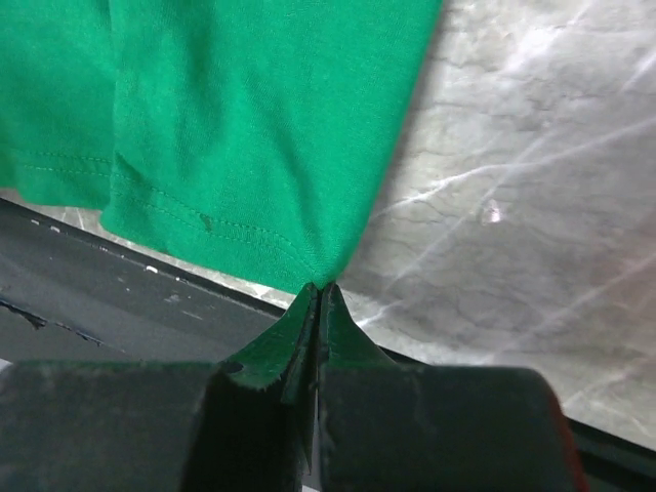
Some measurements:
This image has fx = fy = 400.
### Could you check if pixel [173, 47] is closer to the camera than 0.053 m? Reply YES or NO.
NO

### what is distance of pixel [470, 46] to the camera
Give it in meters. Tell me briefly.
The camera sees pixel [470, 46] at a depth of 0.113 m.

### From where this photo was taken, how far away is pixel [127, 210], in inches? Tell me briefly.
Pixel [127, 210] is at a depth of 6.2 in.

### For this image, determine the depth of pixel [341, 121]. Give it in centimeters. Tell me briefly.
In this image, the depth of pixel [341, 121] is roughly 12.6 cm.

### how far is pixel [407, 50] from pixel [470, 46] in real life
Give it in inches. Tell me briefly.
The distance separating pixel [470, 46] and pixel [407, 50] is roughly 0.7 in.

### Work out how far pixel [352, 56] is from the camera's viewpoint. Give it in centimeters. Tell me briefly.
Relative to the camera, pixel [352, 56] sits at a depth of 11.7 cm.

